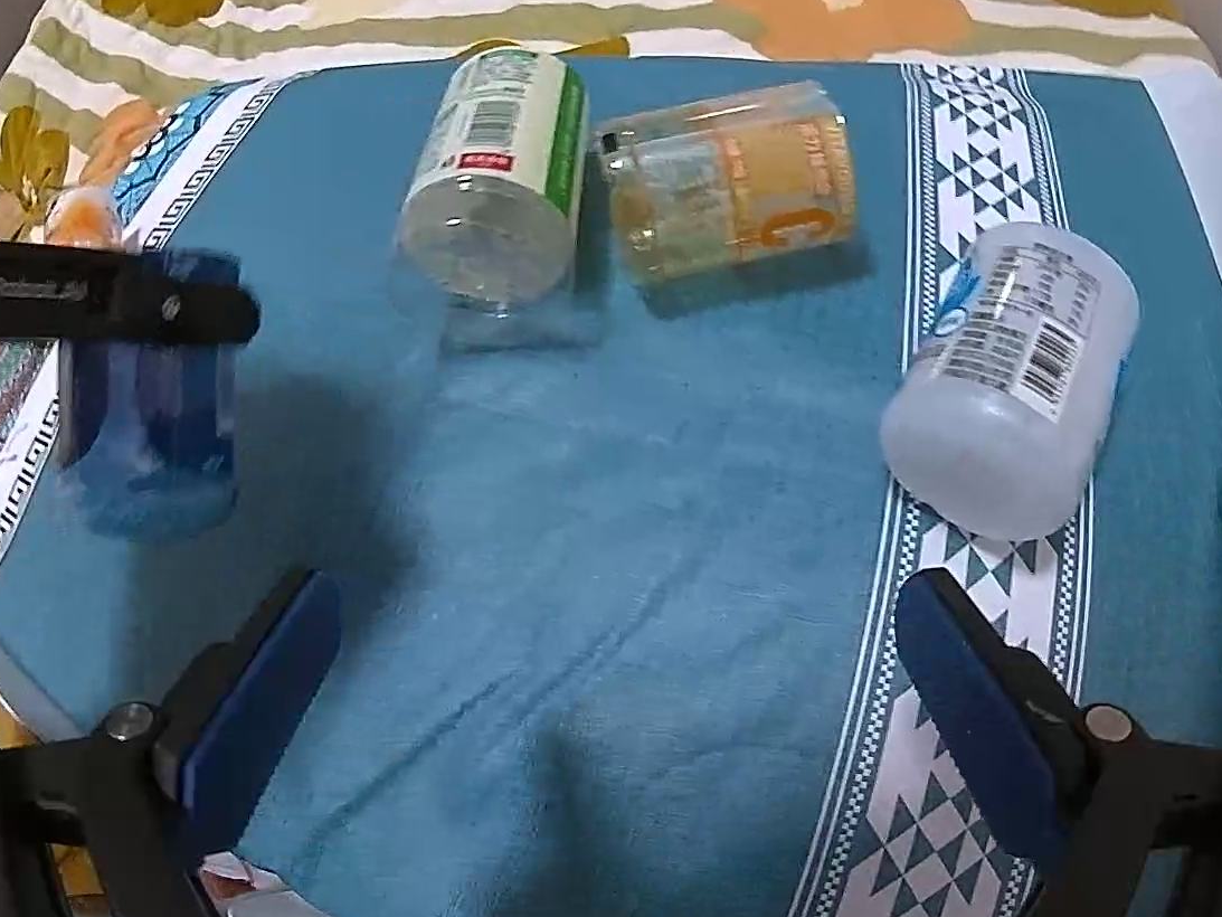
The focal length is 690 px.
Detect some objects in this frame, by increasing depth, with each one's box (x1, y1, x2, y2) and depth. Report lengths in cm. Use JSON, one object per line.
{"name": "white plastic bottle", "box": [881, 223, 1139, 541], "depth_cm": 14.2}
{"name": "clear orange-labeled jar", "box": [598, 82, 858, 283], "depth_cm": 20.6}
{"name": "white plastic bottle", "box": [397, 47, 588, 309], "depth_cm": 21.4}

